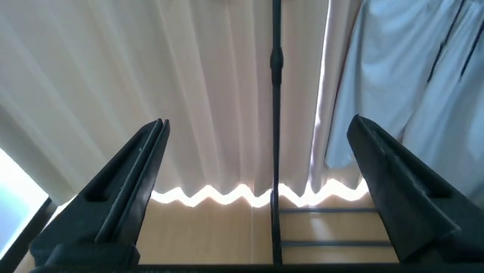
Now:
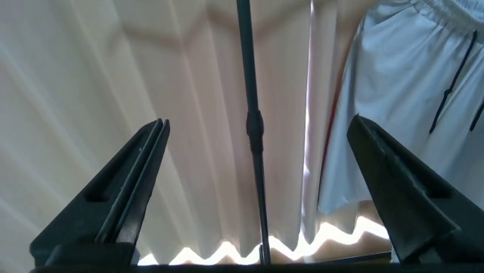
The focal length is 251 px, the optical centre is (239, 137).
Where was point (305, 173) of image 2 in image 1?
[317, 123]
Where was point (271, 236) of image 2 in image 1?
[281, 185]
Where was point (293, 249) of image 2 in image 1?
[299, 196]
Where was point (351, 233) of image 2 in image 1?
[354, 188]
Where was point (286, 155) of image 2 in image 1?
[302, 105]
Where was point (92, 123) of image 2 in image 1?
[150, 58]
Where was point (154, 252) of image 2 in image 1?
[182, 184]
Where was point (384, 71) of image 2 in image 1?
[390, 29]
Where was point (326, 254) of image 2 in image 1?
[330, 205]
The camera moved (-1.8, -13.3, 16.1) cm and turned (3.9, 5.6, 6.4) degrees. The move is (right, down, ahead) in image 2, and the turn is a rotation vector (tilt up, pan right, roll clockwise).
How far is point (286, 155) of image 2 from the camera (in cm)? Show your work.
Same point in image 1: (302, 105)
Lens distortion: small
Corrected for the turn = (302, 105) rotated by (-3.9, -5.6, -6.4) degrees = (273, 117)
Parallax in y = 117 - 155 = -38 px
Pixels from centre = 117 - 137 = -20 px
Depth = (focal length × move down - pixels from centre × move ahead) / parallax = (251 × (-13.3) - (-20) × 16.1) / (-38) = (-3338.3 - (-322)) / (-38) = -3016.3 / (-38) = 79.4 cm
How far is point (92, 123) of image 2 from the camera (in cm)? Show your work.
Same point in image 1: (150, 58)
Lens distortion: small
Corrected for the turn = (150, 58) rotated by (-3.9, -5.6, -6.4) degrees = (116, 85)
Parallax in y = 85 - 123 = -38 px
Pixels from centre = 85 - 137 = -52 px
Depth = (focal length × move down - pixels from centre × move ahead) / parallax = (251 × (-13.3) - (-52) × 16.1) / (-38) = (-3338.3 - (-837.2)) / (-38) = -2501.1 / (-38) = 65.8 cm
